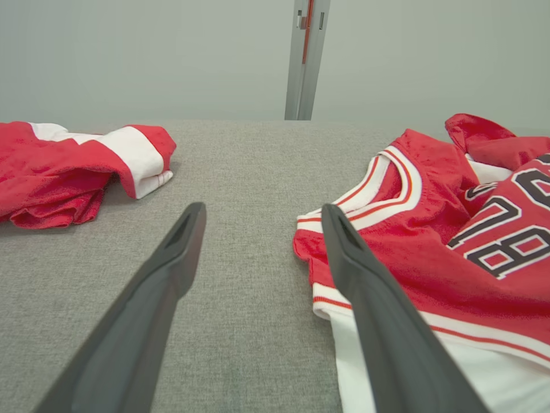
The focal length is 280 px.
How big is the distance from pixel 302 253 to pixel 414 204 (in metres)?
0.108

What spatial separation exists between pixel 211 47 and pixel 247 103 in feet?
0.521

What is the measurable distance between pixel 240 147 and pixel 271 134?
6.3 cm

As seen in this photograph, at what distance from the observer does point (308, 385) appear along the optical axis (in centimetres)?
16.1

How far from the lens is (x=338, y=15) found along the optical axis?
0.632 meters

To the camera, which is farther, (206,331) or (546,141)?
(546,141)

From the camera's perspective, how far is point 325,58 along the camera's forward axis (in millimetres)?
686

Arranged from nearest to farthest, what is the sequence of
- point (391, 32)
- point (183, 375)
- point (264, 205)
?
point (183, 375), point (264, 205), point (391, 32)

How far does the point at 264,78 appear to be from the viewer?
2.282 ft

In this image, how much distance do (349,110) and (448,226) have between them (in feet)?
1.978

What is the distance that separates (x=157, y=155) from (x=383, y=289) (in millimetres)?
242

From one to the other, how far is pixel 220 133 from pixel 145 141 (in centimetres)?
14.3

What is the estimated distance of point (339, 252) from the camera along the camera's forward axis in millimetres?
89

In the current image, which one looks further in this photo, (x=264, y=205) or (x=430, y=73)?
(x=430, y=73)

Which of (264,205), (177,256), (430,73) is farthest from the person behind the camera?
(430,73)

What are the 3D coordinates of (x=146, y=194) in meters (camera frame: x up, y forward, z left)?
(0.012, 0.260, 0.124)

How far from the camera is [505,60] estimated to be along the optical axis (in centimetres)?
74.8

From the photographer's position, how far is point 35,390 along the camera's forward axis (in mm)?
141

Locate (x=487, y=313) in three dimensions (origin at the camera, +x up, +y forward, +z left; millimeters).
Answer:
(-70, 188, -138)

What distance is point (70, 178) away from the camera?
0.718 ft

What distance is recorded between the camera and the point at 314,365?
0.168m

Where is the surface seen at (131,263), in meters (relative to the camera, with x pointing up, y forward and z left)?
(-0.043, 0.203, 0.108)

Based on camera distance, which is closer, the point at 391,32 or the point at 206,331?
the point at 206,331
